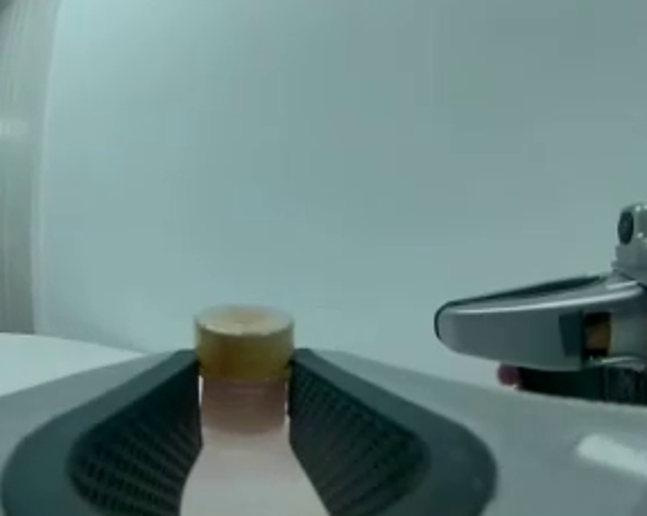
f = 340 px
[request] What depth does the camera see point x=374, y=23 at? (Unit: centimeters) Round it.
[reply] 47cm
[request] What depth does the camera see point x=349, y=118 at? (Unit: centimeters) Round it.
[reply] 51cm
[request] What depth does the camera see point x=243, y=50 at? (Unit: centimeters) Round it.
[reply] 53cm
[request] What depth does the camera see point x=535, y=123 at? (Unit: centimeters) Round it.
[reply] 44cm
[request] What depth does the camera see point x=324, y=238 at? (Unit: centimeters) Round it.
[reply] 55cm
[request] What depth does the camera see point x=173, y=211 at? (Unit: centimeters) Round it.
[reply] 62cm
